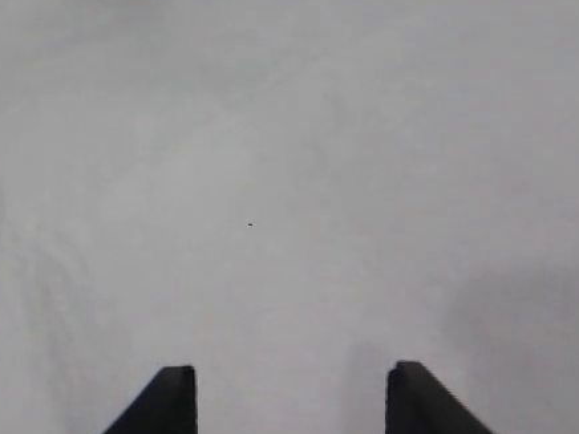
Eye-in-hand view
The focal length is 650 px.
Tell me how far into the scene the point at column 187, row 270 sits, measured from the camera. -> Somewhere near 26.5 cm.
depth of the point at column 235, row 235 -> It's roughly 26.9 cm from the lens.
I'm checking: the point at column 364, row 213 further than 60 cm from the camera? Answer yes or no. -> No
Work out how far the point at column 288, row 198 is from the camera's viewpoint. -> Maybe 27.4 cm.
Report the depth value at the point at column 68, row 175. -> 32.3 cm from the camera.
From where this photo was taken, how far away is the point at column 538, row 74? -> It's about 27.7 cm away.
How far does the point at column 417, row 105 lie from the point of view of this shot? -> Close to 28.6 cm.
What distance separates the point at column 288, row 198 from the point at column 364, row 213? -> ~3.4 cm
